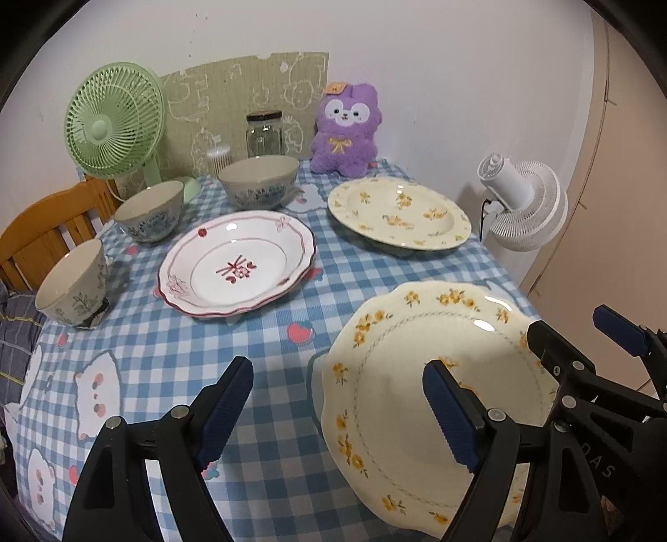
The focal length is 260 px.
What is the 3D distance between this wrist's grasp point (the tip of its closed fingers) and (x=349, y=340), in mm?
56

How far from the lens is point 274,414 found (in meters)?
0.174

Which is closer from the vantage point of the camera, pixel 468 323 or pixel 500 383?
pixel 500 383

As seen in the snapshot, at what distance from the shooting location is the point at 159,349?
0.668 feet

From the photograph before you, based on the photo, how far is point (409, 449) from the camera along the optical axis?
0.147 meters

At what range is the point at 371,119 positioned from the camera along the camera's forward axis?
0.429m

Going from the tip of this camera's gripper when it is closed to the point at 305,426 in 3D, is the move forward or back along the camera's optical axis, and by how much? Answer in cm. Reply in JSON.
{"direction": "forward", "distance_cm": 3.8}

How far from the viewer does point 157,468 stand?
124 mm

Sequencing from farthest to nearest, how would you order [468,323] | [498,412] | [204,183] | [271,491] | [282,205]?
[204,183]
[282,205]
[468,323]
[271,491]
[498,412]

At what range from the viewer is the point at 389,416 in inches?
6.40

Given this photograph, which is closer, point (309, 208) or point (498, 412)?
point (498, 412)

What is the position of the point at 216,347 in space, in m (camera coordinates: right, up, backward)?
(-0.109, -0.050, -0.210)

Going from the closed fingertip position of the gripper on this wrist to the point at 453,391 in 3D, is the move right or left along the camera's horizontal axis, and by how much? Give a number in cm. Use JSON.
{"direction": "right", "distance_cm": 4.5}

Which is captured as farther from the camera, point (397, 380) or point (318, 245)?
point (318, 245)

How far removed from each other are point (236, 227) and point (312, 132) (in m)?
0.357

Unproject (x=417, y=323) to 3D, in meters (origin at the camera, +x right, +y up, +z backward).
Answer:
(0.071, -0.028, -0.218)

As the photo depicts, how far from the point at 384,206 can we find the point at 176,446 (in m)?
0.397

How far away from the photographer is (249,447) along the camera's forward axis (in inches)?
6.02

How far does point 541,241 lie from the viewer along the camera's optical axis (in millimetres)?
497

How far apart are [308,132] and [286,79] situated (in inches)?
5.69

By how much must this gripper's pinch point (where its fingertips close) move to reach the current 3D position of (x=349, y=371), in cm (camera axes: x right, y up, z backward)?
(1.0, -2.2, -4.5)

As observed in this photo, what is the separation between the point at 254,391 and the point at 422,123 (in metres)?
0.683

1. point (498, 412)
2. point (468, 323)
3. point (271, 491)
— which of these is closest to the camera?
point (498, 412)

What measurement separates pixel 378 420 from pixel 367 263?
0.183 m

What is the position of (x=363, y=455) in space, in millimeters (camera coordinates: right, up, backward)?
(17, -102, -136)

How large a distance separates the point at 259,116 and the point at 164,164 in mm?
282

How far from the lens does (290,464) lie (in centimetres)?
14.7
